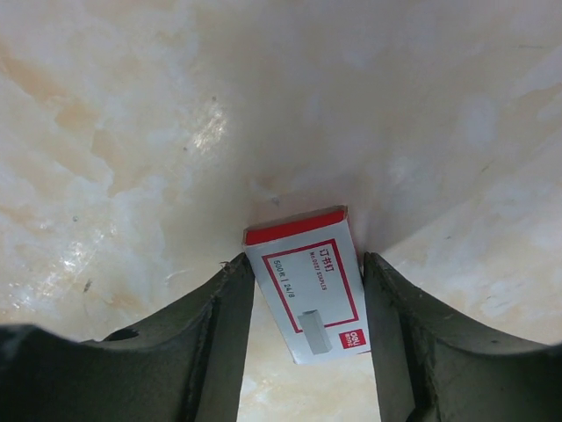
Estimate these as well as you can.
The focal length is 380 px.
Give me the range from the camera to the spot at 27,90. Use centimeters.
12.5 cm
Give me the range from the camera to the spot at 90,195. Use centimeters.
14.3 cm
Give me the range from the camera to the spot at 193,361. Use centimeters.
7.2 cm
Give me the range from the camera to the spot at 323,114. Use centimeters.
12.2 cm
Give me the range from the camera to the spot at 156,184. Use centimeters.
13.9 cm
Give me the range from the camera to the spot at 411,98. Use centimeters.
11.7 cm
